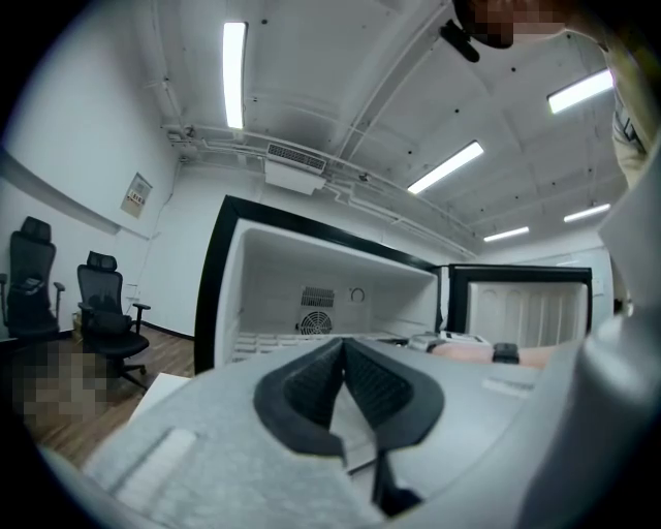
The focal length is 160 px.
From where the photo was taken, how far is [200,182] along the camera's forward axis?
7.240 feet

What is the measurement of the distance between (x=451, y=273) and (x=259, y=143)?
10.239ft

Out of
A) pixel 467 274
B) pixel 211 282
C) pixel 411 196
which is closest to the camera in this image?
pixel 211 282

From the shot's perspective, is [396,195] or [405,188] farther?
[396,195]

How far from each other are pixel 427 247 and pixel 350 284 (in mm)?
4344

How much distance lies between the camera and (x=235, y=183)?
2.46 m

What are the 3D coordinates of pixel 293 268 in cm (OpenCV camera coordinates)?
(-9.7, 1.2, 36.6)

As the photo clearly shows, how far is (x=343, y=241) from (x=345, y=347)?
0.453ft

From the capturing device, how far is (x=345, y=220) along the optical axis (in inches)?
124.33

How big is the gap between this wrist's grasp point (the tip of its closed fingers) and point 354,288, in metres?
0.34

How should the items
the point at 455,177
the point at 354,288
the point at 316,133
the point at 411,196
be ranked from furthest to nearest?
the point at 411,196, the point at 455,177, the point at 316,133, the point at 354,288

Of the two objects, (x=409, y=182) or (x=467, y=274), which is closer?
(x=467, y=274)

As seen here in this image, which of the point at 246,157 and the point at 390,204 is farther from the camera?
the point at 390,204

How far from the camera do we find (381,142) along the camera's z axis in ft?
7.25

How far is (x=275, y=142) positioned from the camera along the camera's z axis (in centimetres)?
186.0

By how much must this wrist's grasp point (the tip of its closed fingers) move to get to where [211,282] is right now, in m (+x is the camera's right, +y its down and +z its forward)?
(-0.129, -0.034, 0.019)

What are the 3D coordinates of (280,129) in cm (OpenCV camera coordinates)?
(-88.3, -218.9, 201.8)

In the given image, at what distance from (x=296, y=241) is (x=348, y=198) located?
2.84 m

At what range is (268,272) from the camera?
338 millimetres

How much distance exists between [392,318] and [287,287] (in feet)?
0.92

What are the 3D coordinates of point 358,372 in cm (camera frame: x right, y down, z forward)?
(1.6, 7.0, 8.7)

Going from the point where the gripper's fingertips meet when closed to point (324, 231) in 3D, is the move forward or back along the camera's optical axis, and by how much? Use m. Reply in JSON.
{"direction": "forward", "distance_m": 0.086}

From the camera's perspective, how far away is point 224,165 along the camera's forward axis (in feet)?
7.71

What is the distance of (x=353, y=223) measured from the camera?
126.49 inches

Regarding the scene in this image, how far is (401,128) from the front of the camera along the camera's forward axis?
6.181 ft

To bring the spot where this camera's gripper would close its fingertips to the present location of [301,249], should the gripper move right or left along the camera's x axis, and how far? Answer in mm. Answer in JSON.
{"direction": "left", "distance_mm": 54}

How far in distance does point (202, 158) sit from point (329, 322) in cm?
384.7
